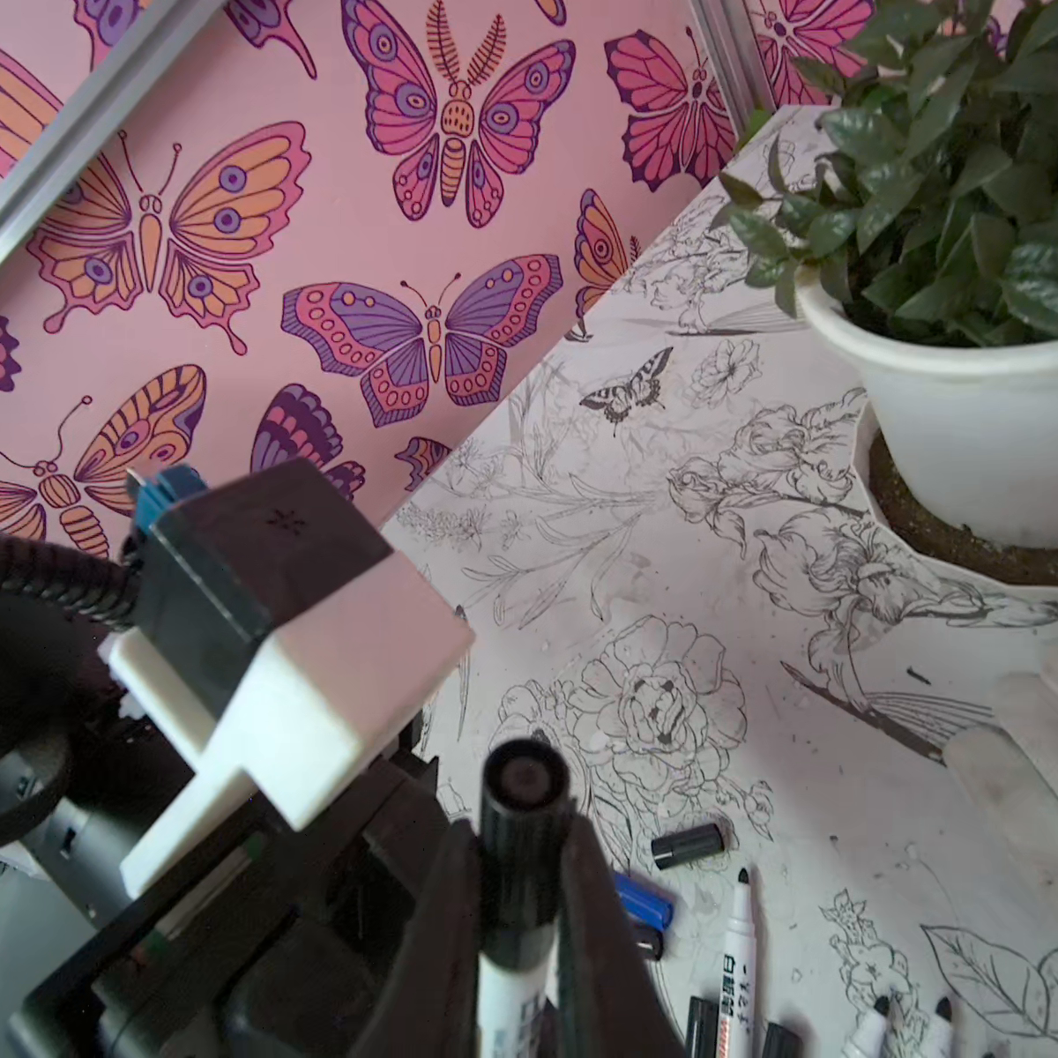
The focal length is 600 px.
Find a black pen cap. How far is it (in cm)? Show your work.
Pixel: (525, 777)
Opposite edges: (525, 739), (525, 967)
Size in the image = 967 - 739 = 228 px
True size: about 3.5 cm
Depth = focal length * true size / size in the image = 600 * 3.5 / 228 = 9.2 cm
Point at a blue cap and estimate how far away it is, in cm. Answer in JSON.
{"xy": [649, 909], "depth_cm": 29.3}
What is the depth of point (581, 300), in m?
0.69
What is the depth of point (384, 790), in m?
0.14
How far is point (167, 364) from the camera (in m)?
0.57
